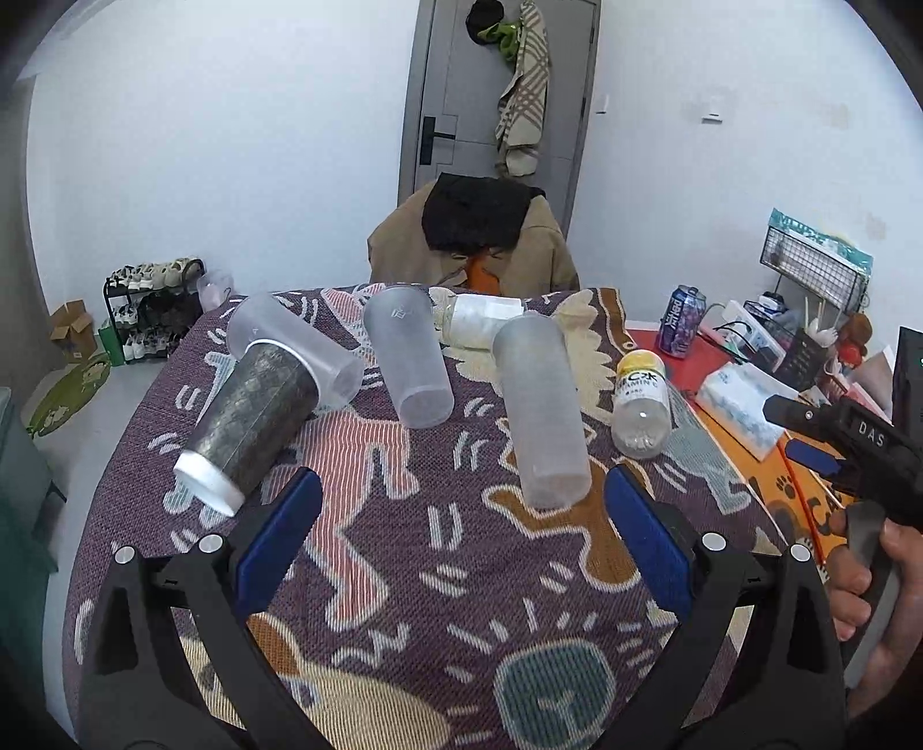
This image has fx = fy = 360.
### More than 9 cm wide: is that true of the frosted cup at (398, 313)? True or false?
false

### Tell me the distance from the viewpoint to the frosted cup at (398, 313). [centimetres] Roughly is fine. Digits only.
37

